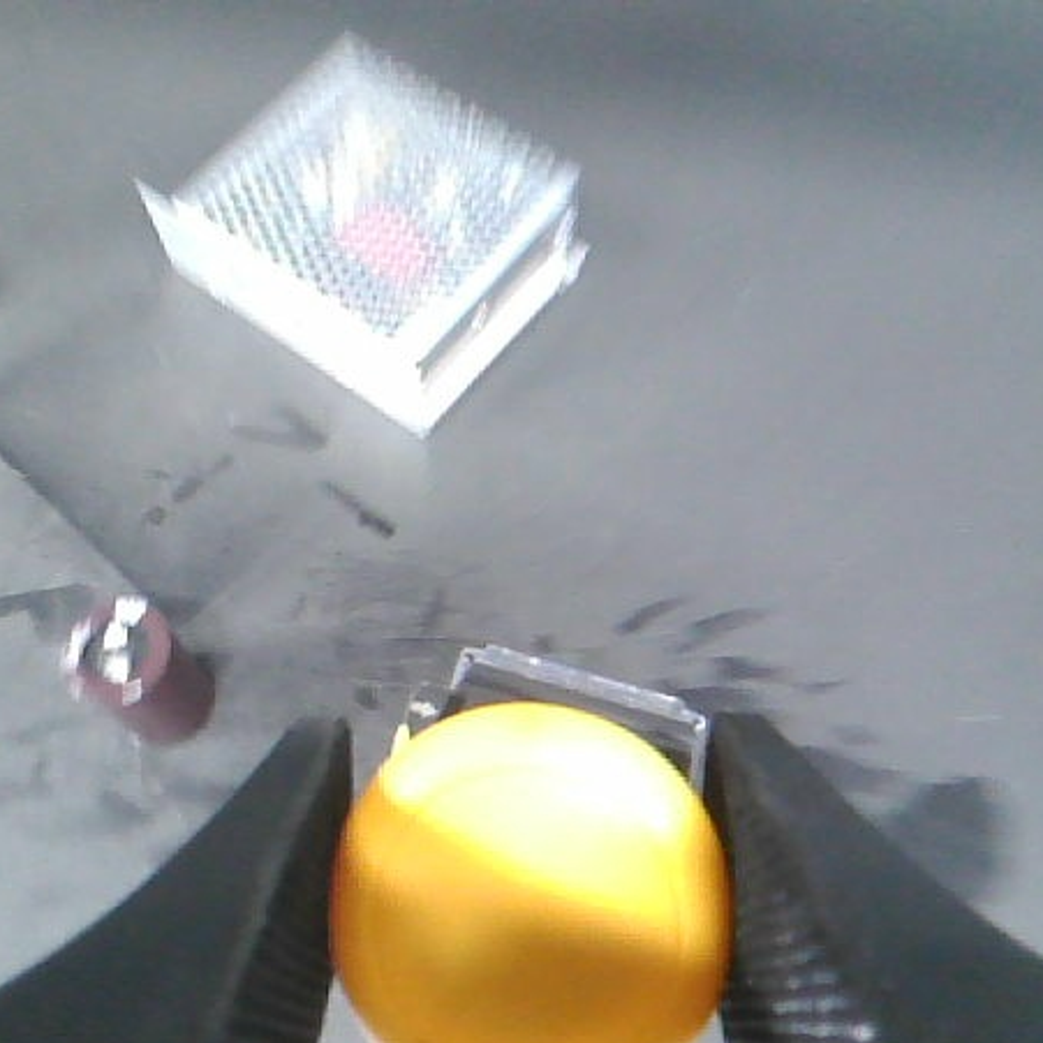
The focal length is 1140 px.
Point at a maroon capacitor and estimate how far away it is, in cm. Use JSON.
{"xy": [126, 664], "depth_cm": 31.9}
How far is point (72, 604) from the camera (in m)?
0.382
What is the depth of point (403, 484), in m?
0.405
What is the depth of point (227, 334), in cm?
43.5
